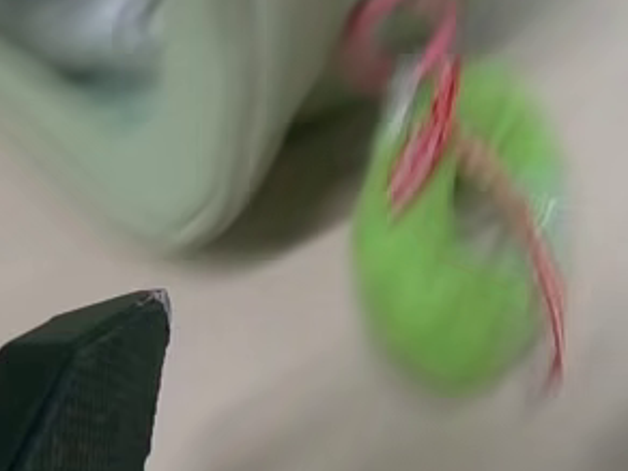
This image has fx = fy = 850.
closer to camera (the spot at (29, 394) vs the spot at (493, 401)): The spot at (29, 394)
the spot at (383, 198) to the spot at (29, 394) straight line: 9.6 centimeters
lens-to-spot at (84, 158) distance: 18.0 centimeters
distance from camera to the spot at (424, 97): 16.4 centimeters
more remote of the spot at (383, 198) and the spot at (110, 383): The spot at (383, 198)
